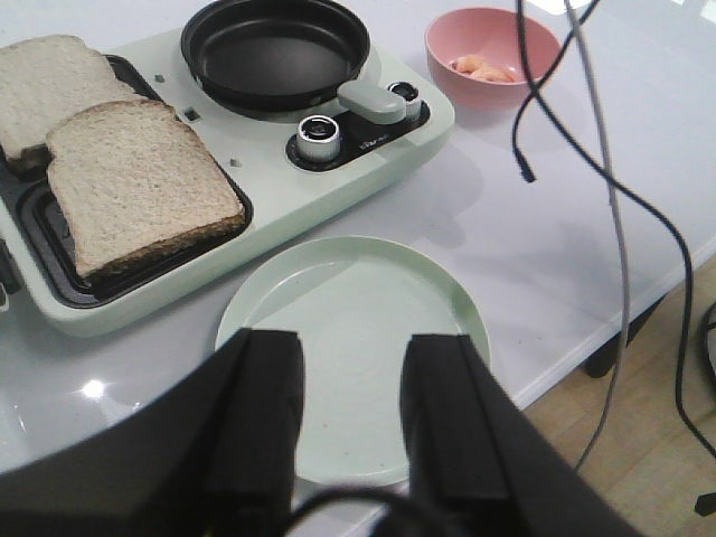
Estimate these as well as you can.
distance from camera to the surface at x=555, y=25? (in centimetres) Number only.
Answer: 67.6
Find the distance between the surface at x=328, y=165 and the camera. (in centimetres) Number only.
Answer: 41.8
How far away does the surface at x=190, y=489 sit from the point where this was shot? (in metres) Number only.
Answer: 0.071
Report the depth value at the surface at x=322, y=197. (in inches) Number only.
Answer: 15.9
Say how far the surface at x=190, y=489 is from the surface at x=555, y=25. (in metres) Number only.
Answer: 0.724
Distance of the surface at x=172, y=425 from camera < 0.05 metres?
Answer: no
